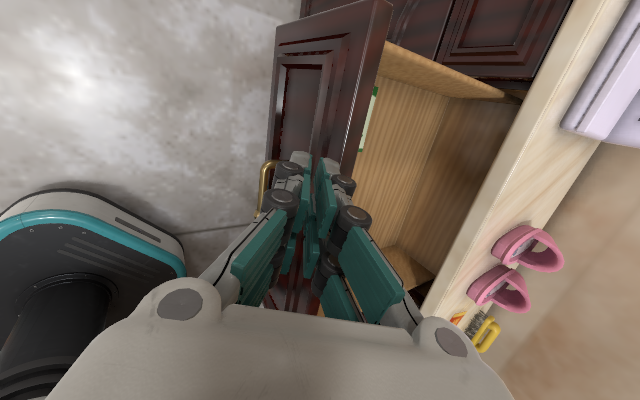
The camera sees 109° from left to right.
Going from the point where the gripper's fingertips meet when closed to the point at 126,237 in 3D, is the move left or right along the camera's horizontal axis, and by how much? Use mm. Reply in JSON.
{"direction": "left", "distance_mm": 533}

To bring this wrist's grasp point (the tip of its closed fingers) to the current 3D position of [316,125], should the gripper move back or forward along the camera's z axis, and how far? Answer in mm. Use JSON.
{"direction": "forward", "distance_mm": 46}

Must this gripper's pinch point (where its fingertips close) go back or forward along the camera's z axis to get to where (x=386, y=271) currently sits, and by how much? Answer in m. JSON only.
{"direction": "back", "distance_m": 0.075}

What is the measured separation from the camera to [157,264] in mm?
723

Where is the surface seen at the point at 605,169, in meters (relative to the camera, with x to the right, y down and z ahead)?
(0.625, -0.067, 0.508)

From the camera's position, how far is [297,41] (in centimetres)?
22.1

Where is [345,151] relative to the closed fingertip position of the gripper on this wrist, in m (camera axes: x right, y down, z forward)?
(0.028, -0.037, 0.033)

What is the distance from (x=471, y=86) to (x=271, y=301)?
391 millimetres

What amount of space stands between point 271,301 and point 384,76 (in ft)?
1.23

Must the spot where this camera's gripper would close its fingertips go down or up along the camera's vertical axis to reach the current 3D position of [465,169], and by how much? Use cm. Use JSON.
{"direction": "up", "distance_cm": 5.7}

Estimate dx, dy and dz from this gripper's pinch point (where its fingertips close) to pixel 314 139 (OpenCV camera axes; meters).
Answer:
(0.003, -0.051, 0.051)

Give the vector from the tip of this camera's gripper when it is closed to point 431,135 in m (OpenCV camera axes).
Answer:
(0.237, -0.132, 0.328)

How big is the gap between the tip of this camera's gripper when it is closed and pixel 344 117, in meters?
0.07

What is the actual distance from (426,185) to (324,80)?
0.41m

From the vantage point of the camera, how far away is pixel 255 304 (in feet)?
0.30

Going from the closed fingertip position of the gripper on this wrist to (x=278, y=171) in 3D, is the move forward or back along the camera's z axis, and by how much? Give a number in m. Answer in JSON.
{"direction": "back", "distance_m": 0.030}

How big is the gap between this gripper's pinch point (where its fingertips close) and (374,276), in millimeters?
82

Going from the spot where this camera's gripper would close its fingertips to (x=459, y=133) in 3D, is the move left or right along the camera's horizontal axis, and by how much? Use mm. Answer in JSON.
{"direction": "right", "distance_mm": 276}

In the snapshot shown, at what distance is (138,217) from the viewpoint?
29.67 inches

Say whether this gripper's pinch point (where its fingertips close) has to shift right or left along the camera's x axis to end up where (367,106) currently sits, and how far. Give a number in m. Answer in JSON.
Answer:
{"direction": "right", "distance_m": 0.044}
